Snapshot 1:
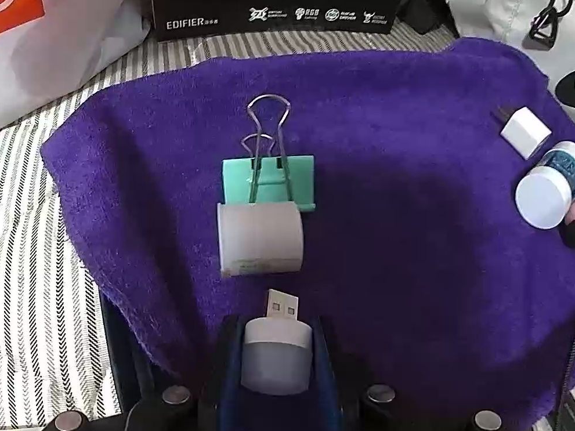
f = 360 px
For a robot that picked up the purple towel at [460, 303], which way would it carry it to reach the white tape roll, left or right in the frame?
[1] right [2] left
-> 2
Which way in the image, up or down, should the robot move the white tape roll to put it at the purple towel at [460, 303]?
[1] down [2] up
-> 1
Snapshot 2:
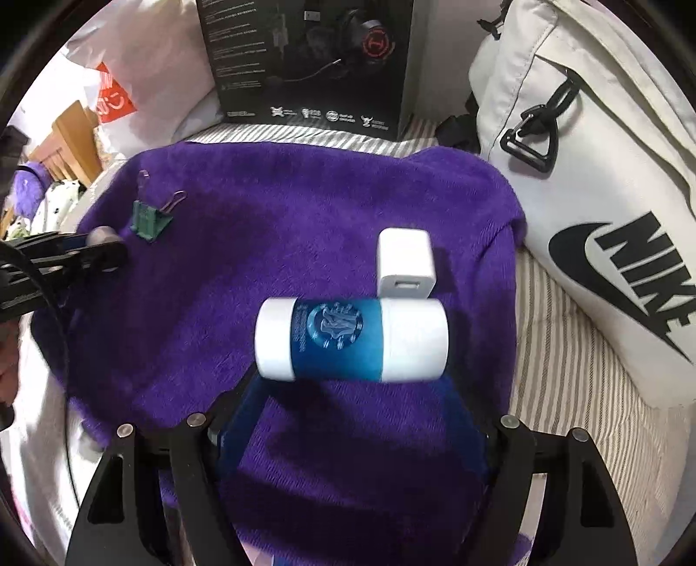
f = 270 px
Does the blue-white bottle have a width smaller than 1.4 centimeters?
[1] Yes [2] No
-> 2
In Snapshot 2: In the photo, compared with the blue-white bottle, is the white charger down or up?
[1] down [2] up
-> 2
